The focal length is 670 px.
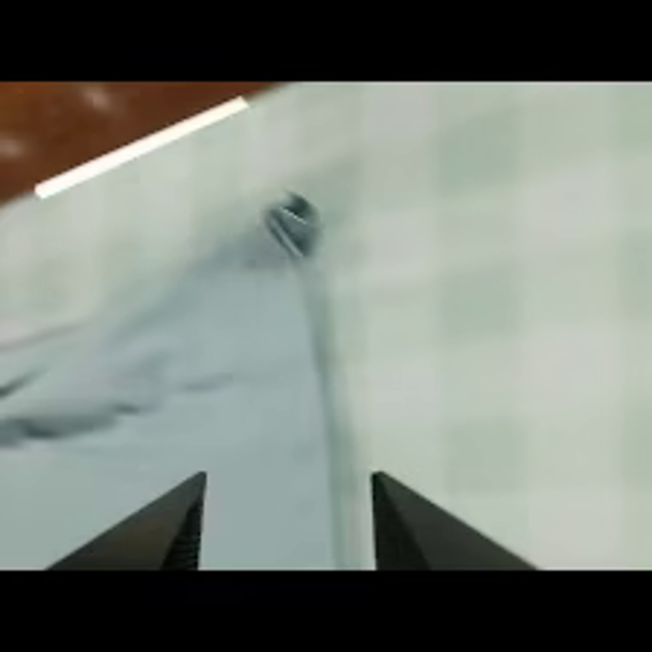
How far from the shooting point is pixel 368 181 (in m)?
0.344

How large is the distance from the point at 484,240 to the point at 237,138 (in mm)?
161

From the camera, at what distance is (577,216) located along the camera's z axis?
0.290 metres

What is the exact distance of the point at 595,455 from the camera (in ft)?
0.954

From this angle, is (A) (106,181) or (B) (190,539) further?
(A) (106,181)

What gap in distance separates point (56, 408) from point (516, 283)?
32.0 cm

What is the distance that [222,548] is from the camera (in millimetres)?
407

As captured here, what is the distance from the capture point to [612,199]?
0.929 feet

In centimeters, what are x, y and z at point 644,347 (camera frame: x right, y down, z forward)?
(15.0, -0.6, 27.7)

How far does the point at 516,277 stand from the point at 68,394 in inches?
12.08

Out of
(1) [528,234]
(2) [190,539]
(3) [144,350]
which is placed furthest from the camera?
(3) [144,350]

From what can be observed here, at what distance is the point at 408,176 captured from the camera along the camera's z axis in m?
0.332

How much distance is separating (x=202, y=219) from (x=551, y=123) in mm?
200

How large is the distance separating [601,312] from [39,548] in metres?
0.405

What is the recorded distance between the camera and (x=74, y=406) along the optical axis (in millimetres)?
460

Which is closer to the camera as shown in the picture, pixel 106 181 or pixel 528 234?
pixel 528 234

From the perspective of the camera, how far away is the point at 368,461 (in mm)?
350

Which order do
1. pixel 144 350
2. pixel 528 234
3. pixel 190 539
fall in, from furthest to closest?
pixel 144 350 → pixel 528 234 → pixel 190 539

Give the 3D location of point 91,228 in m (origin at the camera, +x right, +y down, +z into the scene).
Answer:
(-0.131, -0.091, 0.456)

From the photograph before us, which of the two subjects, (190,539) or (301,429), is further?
(301,429)

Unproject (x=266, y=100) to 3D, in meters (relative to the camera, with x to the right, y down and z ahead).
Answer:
(-0.009, -0.148, 0.376)

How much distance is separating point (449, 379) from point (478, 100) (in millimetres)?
132

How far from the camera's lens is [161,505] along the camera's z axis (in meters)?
0.165
